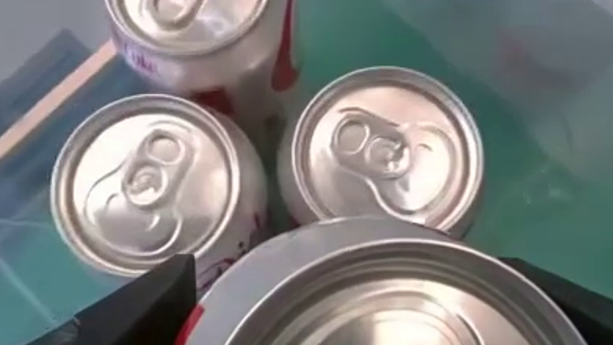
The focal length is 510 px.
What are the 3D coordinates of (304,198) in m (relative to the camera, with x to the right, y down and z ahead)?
(0.000, 0.008, 0.149)

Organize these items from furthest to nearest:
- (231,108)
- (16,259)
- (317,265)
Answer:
(16,259) > (231,108) > (317,265)

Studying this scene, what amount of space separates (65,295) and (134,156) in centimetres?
16.2

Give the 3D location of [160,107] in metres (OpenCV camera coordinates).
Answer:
(-0.043, -0.019, 0.150)

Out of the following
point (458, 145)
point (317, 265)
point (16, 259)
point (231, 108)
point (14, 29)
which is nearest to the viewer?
point (317, 265)

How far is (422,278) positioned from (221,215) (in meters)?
0.079

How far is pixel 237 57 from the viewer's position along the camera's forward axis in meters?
0.163

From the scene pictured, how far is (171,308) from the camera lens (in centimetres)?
8.5

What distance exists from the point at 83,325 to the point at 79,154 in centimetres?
8.5

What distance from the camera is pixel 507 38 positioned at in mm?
295

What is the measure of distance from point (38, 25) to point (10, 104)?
0.051 m

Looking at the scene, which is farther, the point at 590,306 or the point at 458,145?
the point at 458,145

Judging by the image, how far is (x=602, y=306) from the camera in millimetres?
80

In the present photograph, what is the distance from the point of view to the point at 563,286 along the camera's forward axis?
88mm

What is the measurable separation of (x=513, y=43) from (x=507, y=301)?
259 mm

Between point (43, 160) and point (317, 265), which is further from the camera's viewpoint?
point (43, 160)

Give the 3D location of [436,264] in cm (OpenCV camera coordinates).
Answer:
(1.8, 1.3, 7.0)

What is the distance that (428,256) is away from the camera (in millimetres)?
70

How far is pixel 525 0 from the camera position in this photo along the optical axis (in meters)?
0.301

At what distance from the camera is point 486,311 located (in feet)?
0.226

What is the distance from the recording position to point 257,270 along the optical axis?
73mm

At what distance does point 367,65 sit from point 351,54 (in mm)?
11

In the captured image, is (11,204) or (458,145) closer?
(458,145)
